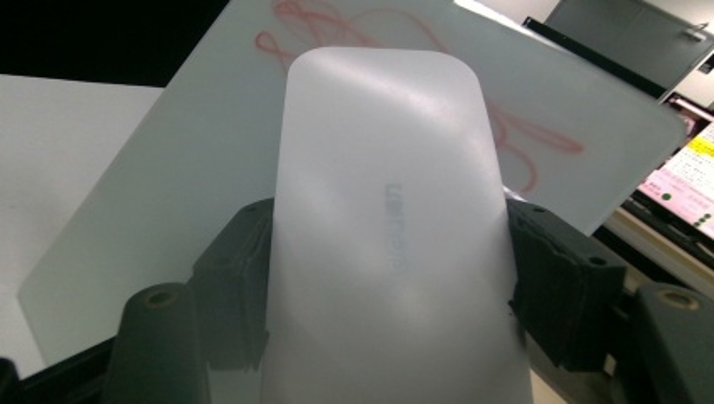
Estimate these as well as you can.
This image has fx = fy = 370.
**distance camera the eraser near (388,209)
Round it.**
9 centimetres

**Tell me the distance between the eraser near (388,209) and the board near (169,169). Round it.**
16 centimetres

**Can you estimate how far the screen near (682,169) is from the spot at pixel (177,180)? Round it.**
171 centimetres

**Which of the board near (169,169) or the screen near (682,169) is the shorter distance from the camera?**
the board

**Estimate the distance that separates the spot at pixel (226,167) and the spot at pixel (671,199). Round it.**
168 centimetres

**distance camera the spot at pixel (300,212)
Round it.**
9 centimetres

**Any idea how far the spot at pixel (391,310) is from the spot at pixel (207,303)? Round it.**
4 centimetres

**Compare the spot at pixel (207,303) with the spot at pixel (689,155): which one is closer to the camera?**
the spot at pixel (207,303)

